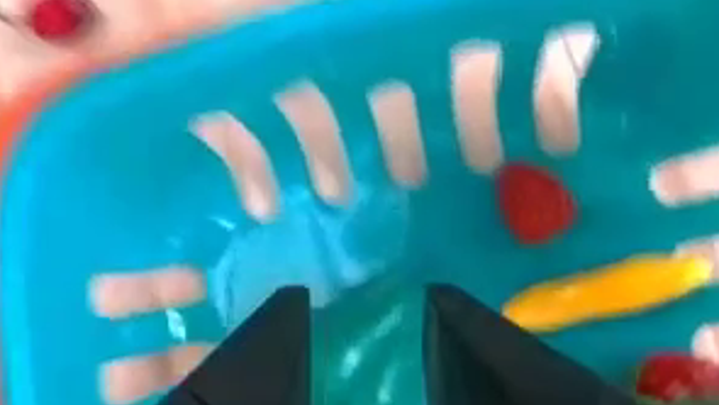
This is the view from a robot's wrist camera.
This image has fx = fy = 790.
between the basket and the red cherry near 537,203 which is further from camera
The red cherry.
Check whether the red cherry near 537,203 measures more than 4cm from side to side.
No.
